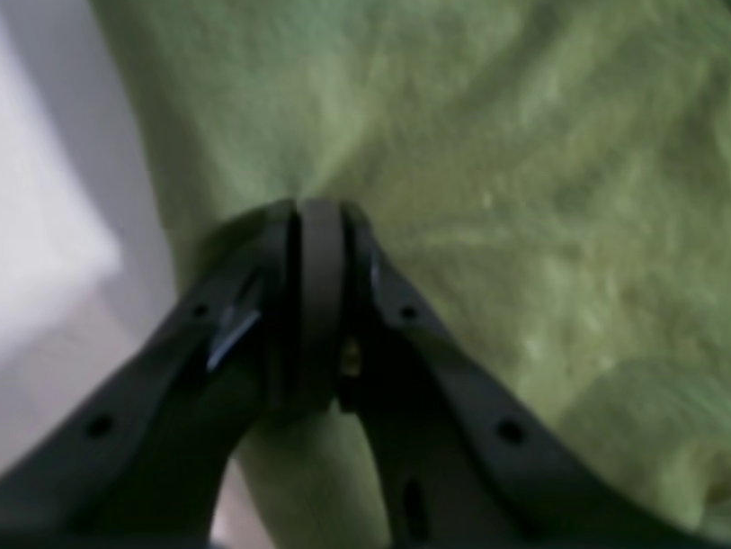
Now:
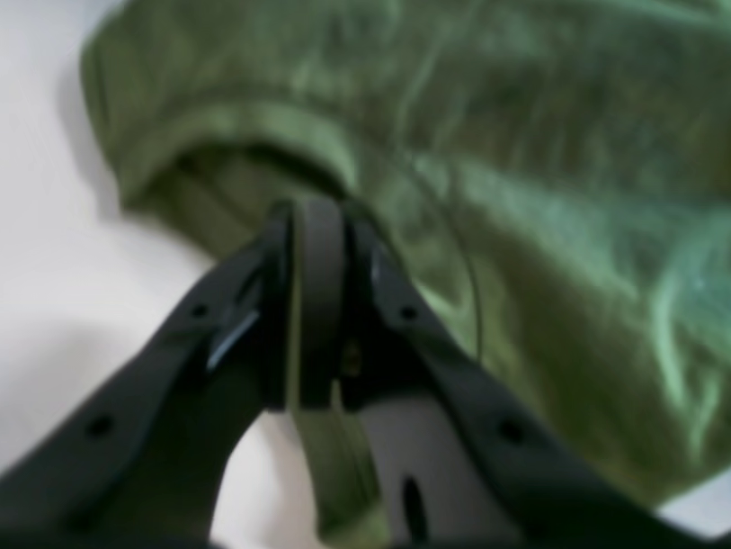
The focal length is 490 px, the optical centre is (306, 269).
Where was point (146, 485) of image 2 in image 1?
on the gripper
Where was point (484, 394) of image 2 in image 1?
on the gripper
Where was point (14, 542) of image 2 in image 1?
on the gripper
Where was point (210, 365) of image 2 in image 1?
on the gripper
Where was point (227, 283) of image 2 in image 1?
on the gripper
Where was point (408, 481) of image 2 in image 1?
on the gripper
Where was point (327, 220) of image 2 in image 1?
on the gripper
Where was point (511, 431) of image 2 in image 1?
on the gripper
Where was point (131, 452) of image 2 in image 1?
on the gripper
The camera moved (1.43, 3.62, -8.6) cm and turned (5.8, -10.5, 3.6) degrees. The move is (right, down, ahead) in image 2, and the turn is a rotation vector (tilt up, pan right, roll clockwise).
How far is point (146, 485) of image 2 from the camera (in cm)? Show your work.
Same point in image 1: it moves with the camera, so can't triangulate
Estimated depth ≈ 6.1 cm
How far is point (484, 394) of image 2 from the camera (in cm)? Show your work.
Same point in image 1: it moves with the camera, so can't triangulate
Estimated depth ≈ 6.9 cm
